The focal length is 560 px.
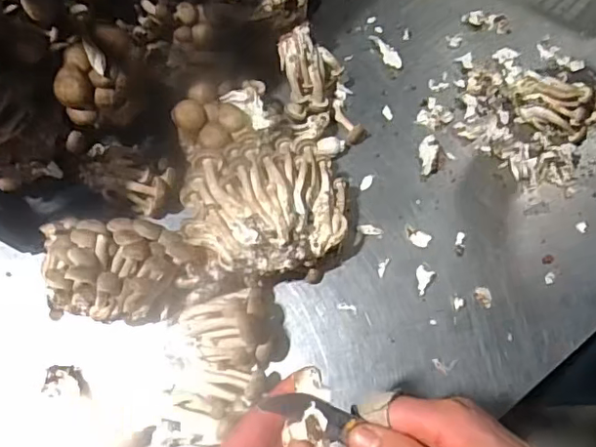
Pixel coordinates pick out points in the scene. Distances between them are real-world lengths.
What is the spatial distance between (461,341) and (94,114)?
0.463 meters

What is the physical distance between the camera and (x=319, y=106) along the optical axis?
66.3cm

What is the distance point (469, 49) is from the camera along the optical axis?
2.444 feet

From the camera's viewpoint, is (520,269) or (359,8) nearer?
(520,269)

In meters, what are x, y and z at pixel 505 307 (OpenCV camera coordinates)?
(0.232, 0.094, 0.624)

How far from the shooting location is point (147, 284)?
532mm

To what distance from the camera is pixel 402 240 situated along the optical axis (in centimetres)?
64.7

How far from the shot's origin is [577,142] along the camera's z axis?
69.0 centimetres

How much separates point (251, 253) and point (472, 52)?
421mm

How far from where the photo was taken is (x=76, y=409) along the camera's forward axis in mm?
564

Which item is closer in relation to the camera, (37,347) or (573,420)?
(37,347)

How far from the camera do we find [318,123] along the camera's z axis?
0.660 m

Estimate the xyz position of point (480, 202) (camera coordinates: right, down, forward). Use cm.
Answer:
(21.8, -2.5, 66.9)

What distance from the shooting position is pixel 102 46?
1.884 ft

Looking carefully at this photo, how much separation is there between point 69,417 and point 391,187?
43.1cm

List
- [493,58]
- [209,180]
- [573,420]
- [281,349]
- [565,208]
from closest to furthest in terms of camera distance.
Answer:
[209,180] → [281,349] → [565,208] → [493,58] → [573,420]

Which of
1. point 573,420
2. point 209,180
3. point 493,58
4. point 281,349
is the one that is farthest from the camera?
point 573,420

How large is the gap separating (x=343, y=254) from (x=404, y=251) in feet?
0.232

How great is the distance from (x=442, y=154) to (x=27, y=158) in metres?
0.475

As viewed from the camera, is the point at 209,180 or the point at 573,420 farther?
the point at 573,420

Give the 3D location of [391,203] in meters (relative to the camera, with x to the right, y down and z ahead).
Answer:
(0.111, -0.024, 0.665)

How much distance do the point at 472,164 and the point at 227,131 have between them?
1.000 feet

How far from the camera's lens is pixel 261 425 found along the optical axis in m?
0.312
